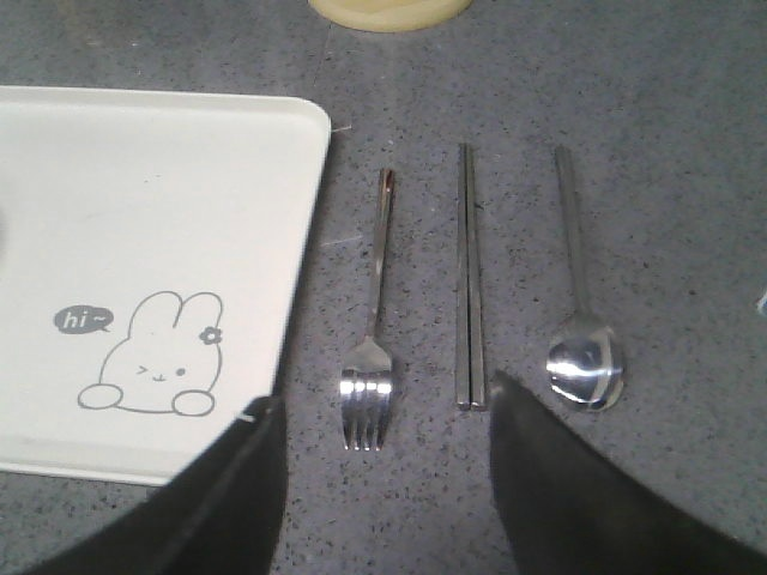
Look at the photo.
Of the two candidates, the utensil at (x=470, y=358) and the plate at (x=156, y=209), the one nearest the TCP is the utensil.
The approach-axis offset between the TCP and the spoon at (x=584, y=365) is 16 cm.
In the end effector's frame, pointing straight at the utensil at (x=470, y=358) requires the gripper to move down.
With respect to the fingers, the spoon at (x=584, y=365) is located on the right.
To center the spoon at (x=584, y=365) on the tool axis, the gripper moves 10 cm to the right and 7 cm down.
